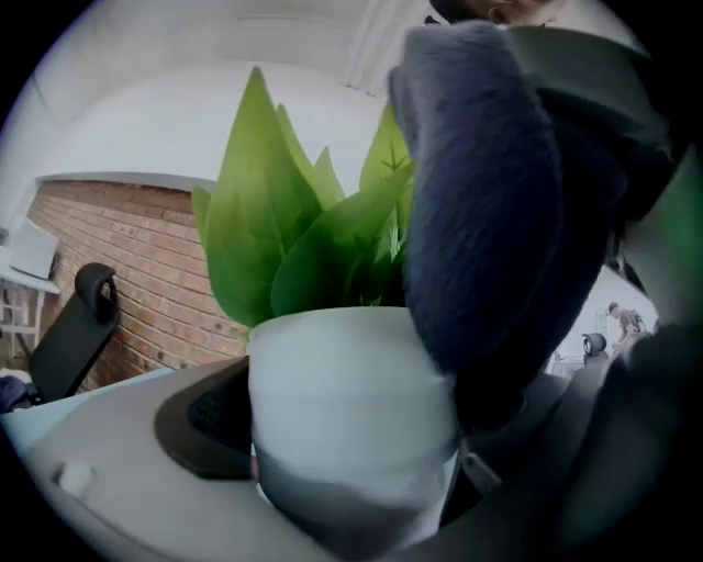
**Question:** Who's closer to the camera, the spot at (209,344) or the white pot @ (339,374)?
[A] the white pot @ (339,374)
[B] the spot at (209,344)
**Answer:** A

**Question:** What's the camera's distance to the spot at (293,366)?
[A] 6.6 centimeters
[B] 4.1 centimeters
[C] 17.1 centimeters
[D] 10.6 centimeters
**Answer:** A

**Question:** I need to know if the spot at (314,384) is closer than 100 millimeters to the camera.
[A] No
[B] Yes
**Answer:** B

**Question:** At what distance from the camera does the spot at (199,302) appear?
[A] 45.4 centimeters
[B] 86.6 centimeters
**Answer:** A

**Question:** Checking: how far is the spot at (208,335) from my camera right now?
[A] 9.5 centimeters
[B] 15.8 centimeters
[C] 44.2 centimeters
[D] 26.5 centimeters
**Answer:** C

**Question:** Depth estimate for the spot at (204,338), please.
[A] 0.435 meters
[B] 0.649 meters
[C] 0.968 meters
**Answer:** A

